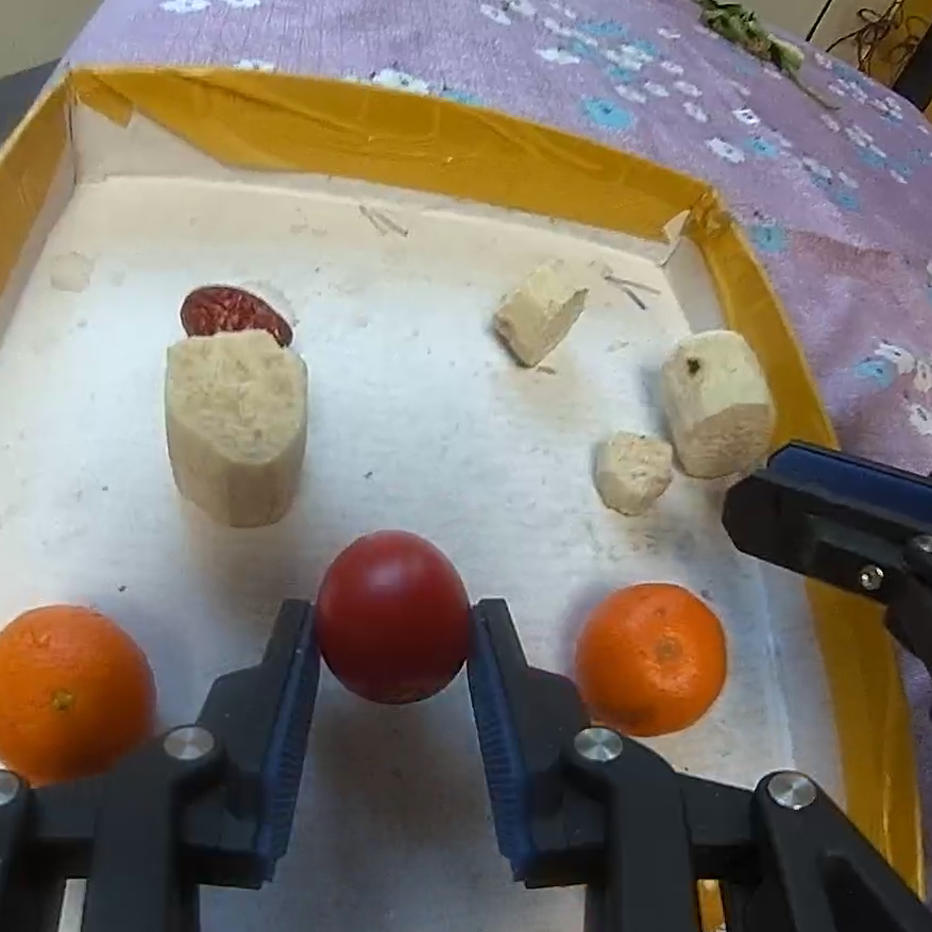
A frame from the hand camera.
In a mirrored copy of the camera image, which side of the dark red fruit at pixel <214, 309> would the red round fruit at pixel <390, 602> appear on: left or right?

left

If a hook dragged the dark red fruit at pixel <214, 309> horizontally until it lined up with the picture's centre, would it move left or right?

right

